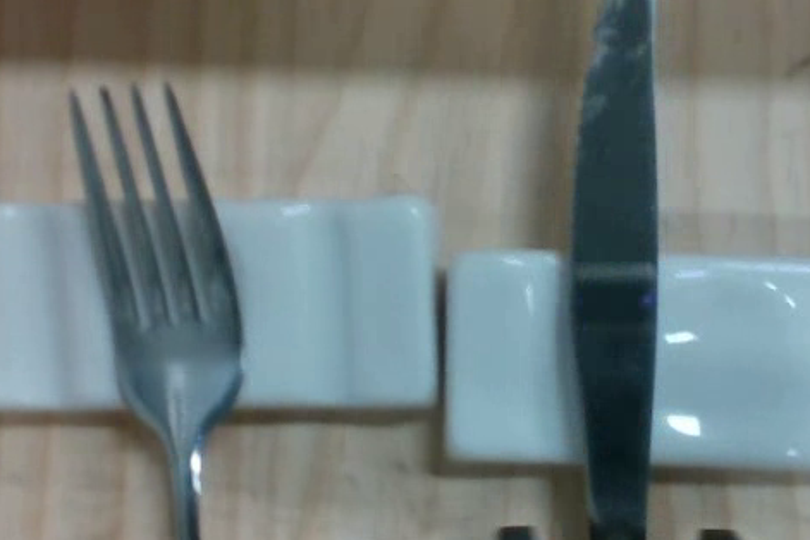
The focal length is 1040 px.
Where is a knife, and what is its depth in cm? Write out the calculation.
Location: (611, 331)
Edges: (576, 362), (656, 362)
Span in the image = 656 − 576 = 80 px
Actual span ≈ 1.6 cm
Distance from the camera = focal length × actual span ÷ span in the image = 1040 × 1.6 ÷ 80 = 20.8 cm
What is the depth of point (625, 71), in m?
0.224
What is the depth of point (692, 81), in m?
0.239
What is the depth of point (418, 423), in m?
0.239
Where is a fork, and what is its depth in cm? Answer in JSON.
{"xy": [160, 348], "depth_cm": 22.3}
